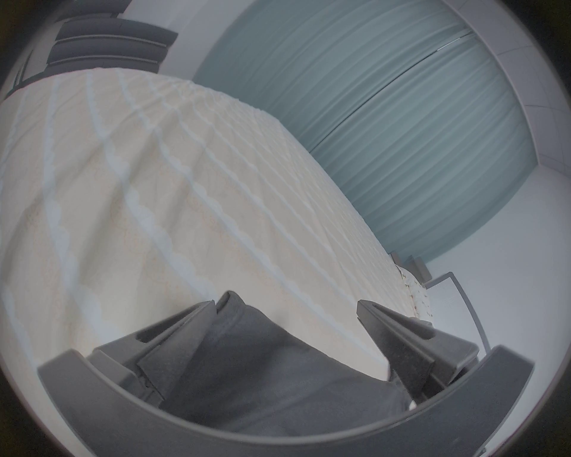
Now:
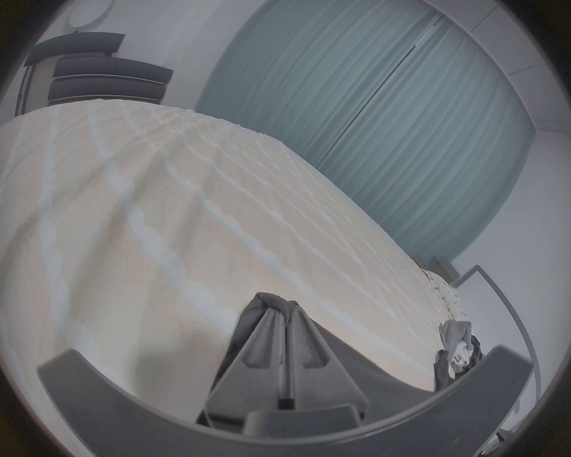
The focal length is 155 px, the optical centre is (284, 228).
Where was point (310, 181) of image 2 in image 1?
[300, 167]
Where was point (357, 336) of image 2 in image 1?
[313, 315]
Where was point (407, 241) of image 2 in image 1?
[387, 237]
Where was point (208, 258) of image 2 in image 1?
[192, 235]
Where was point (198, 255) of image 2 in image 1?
[184, 232]
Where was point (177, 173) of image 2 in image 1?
[169, 154]
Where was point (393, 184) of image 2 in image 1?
[383, 180]
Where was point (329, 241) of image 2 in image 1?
[304, 228]
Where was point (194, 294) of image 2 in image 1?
[179, 264]
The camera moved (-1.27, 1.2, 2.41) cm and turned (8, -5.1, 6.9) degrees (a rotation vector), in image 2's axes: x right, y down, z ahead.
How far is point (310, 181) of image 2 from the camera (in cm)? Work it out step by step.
In image 1: (300, 167)
Lens distortion: small
Corrected for the turn = (300, 167) rotated by (-8, 5.1, -6.9) degrees = (307, 188)
Shift in y = 188 - 181 = 7 px, too small to triangulate
Depth by eye ≈ 55.4 cm
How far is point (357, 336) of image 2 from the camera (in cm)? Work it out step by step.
In image 1: (313, 315)
Lens distortion: too large to triangulate
Depth by eye ≈ 14.4 cm
